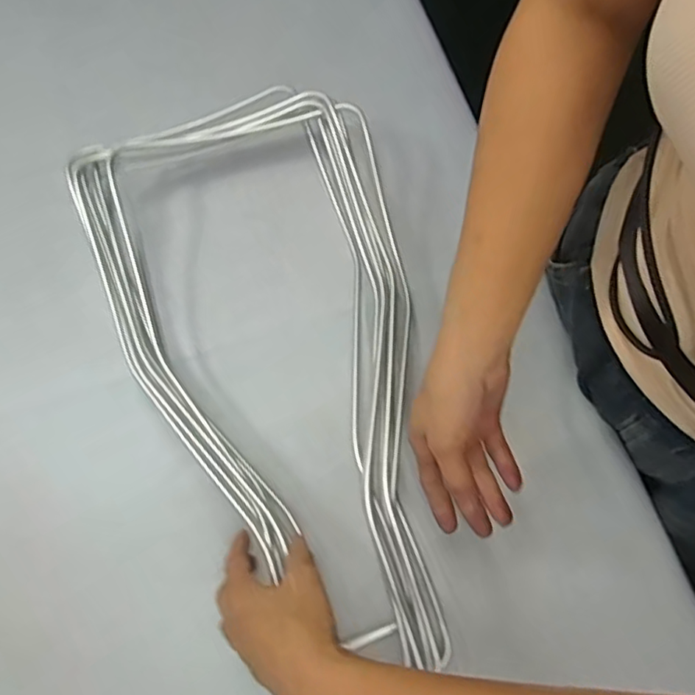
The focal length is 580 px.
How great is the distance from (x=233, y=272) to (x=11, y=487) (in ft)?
0.90

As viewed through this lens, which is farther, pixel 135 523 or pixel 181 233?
pixel 181 233

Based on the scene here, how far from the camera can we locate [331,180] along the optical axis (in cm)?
56.5

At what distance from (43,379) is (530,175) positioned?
45.4 centimetres

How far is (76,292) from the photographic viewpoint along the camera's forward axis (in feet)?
1.88

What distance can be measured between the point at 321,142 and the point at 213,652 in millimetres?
460

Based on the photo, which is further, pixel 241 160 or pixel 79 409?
pixel 241 160

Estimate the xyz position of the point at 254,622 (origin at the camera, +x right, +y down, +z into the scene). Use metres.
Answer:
(-0.055, 0.162, 0.342)

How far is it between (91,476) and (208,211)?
27.4cm

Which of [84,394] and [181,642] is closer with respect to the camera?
[181,642]

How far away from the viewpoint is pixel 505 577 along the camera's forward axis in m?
0.46

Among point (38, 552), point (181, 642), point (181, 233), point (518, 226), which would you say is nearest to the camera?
point (518, 226)

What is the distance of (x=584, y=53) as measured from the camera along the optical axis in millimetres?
309

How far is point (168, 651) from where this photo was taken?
0.46 meters

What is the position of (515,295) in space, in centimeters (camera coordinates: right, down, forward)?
(10.3, -3.2, 35.5)

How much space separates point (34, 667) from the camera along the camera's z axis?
0.48 meters

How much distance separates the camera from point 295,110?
0.55m

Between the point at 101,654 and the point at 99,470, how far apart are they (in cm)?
14.8

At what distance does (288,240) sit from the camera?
566mm

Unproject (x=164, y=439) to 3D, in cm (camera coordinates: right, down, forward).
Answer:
(-16.1, 8.1, 50.9)

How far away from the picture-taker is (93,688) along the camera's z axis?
46.0cm

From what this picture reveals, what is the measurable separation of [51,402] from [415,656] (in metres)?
0.38

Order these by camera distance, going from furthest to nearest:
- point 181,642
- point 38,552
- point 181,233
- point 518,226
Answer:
point 181,233 > point 38,552 > point 181,642 > point 518,226
